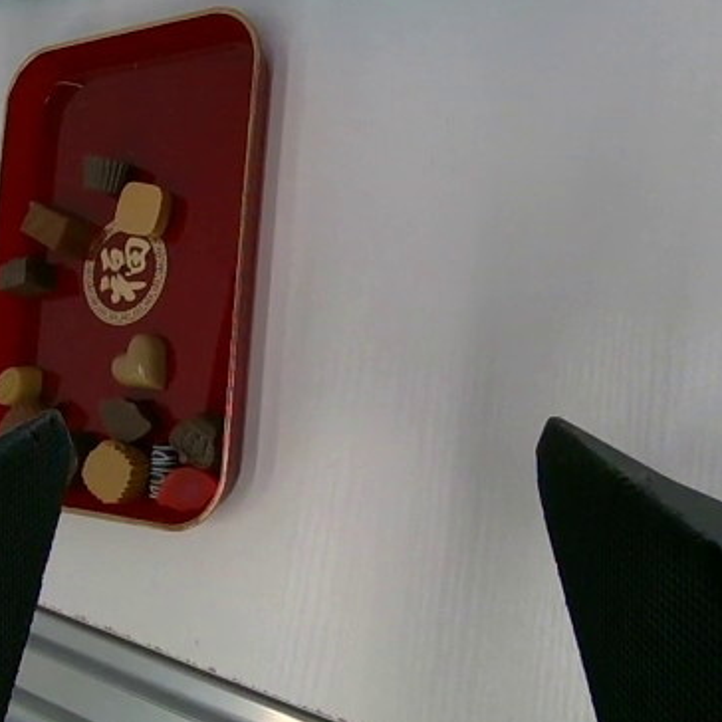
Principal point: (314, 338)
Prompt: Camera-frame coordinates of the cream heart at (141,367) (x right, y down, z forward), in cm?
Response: (-8.1, 1.4, 36.6)

